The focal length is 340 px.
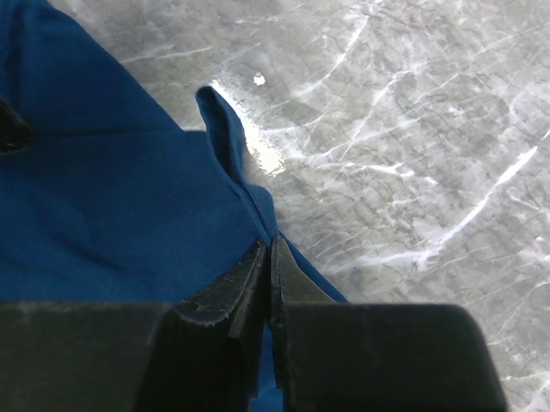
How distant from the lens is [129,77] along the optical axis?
0.19 m

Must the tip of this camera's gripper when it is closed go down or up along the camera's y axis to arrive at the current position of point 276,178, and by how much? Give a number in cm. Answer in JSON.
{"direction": "up", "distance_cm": 3.4}

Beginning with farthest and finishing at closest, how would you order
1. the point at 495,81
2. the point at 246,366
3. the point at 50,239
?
the point at 495,81, the point at 50,239, the point at 246,366

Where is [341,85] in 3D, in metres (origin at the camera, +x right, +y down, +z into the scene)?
(0.035, -0.071, 0.200)

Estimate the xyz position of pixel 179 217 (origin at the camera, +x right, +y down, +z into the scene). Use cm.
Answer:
(-5.7, 0.7, 18.6)

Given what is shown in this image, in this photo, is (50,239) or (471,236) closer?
(50,239)

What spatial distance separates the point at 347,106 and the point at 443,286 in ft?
0.41

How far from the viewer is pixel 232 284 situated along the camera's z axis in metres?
0.09

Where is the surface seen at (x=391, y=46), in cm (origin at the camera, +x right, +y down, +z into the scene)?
(6.5, -9.4, 20.0)

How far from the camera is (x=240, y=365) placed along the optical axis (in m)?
0.06

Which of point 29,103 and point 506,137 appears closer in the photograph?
point 29,103

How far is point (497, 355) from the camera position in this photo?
0.686 ft

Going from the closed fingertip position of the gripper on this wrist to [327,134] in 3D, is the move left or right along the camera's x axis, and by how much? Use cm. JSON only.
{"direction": "right", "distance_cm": 3.3}

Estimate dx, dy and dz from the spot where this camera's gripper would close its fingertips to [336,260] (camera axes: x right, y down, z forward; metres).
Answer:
(0.038, 0.015, 0.054)

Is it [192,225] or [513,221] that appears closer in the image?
[192,225]

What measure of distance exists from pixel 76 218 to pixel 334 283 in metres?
0.15

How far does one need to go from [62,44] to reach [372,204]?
0.648ft

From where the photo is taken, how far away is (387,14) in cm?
20.0

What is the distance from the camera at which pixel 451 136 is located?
203 mm

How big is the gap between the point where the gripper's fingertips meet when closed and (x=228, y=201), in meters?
0.05

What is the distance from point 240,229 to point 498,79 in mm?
180

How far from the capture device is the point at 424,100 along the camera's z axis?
0.20 metres

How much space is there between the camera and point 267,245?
0.460ft

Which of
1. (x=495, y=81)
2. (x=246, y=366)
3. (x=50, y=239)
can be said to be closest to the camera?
(x=246, y=366)

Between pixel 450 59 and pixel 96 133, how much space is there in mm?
211

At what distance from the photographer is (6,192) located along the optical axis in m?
0.18

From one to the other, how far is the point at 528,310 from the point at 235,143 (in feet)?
0.68
